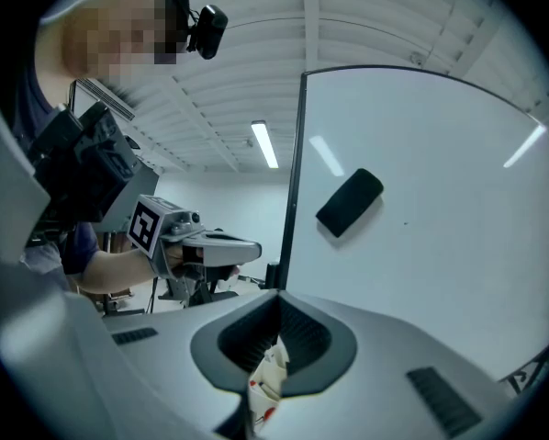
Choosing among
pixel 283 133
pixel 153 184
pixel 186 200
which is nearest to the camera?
pixel 153 184

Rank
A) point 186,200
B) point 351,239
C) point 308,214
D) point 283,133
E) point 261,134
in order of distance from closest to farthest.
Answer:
1. point 351,239
2. point 308,214
3. point 261,134
4. point 283,133
5. point 186,200

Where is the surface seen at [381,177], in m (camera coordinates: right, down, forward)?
(0.181, -0.072, 0.193)

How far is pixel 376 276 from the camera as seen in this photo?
0.580 feet

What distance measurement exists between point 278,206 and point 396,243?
3.049 m

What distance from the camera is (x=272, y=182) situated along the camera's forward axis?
10.884ft

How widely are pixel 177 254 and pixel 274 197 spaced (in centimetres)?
312.7

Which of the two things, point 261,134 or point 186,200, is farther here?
point 186,200

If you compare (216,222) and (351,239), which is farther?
(216,222)

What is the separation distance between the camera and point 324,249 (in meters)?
0.219

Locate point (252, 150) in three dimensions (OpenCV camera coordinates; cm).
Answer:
(-49.3, -151.2, 279.4)

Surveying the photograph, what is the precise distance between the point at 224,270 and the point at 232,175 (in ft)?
11.994

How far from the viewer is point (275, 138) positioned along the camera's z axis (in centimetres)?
232.5

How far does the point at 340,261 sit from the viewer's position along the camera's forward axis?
0.675 feet

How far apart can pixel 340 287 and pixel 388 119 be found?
338 millimetres

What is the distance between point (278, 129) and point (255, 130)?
26.39 inches

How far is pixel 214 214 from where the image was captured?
11.113 ft

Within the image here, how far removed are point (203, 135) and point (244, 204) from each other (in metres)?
1.750

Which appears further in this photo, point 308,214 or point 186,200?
point 186,200

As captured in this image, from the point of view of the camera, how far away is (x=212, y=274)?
0.717ft

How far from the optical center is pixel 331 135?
0.242m

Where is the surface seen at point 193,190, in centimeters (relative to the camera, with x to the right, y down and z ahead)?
(-232.8, -83.5, 360.9)

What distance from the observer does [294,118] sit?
178.8 centimetres
